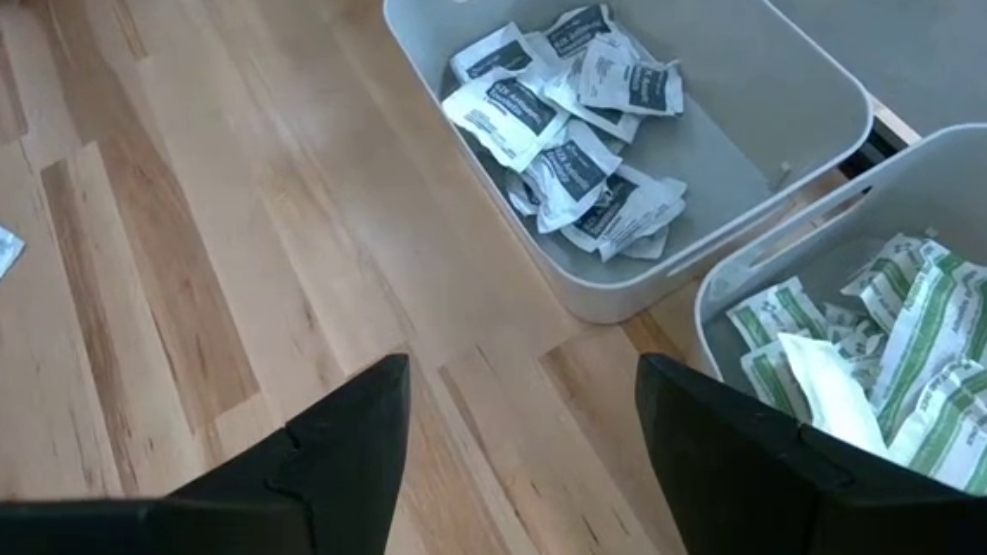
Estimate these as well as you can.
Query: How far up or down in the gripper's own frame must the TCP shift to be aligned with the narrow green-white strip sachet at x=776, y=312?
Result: Down: 4.1 cm.
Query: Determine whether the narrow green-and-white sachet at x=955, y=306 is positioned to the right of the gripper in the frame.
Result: Yes.
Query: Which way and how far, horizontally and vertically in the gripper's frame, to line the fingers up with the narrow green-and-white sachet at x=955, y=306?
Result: Right: 16.9 cm and down: 2.8 cm.
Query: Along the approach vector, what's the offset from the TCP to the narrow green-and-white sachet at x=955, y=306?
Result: Approx. 9.6 cm.
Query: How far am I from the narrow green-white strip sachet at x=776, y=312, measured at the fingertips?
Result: Approx. 17.2 cm.
